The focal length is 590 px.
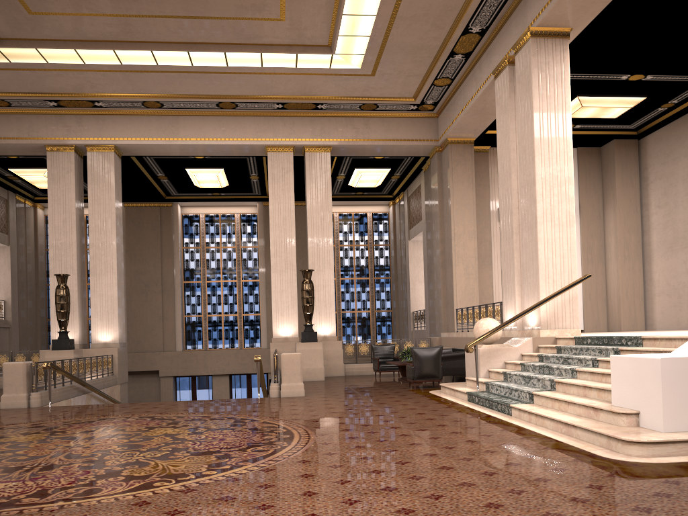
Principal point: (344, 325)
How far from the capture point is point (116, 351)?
1543cm

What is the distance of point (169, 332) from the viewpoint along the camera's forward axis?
73.6 feet

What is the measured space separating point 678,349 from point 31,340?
21.2 metres

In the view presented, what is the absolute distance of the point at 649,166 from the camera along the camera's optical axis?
16286mm

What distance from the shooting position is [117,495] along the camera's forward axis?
429cm

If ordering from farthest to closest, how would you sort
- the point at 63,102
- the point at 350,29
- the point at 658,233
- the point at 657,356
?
the point at 658,233 > the point at 63,102 > the point at 350,29 > the point at 657,356

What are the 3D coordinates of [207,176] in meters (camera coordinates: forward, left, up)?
(18.88, 4.36, 4.77)

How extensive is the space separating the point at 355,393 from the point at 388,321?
1294 centimetres

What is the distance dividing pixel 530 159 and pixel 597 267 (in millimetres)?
7928

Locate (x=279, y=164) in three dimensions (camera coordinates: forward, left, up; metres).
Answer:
(16.25, 1.78, 4.42)

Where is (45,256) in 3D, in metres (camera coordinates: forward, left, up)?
(22.57, 11.39, 2.66)

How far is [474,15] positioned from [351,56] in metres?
2.90

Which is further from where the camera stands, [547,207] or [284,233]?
[284,233]

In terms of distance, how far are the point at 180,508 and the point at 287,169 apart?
535 inches

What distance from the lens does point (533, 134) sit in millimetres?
10296

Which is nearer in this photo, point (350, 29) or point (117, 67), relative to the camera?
point (350, 29)

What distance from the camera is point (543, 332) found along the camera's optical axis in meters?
10.2

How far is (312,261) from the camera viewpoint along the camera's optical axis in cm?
1630

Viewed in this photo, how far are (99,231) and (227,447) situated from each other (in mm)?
11624

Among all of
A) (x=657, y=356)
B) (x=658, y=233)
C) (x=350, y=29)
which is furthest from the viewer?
(x=658, y=233)

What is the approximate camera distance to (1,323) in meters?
19.6

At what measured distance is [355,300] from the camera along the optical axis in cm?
2380

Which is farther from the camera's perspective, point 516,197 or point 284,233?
point 284,233
